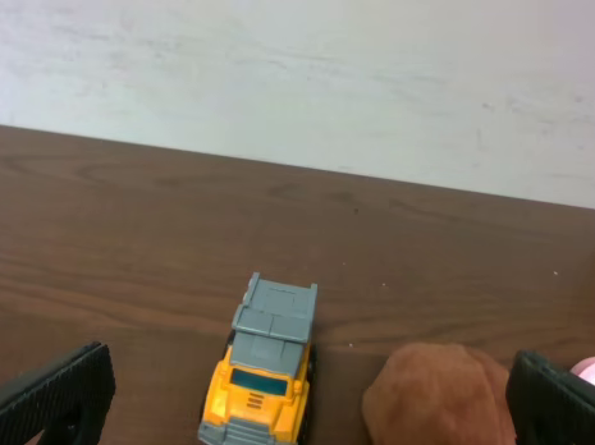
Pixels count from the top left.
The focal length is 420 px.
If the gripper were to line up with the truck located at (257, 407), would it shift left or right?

left

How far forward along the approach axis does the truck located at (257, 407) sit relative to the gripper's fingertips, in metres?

0.092 m

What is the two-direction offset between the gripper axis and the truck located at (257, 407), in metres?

0.025 m left and 0.111 m down

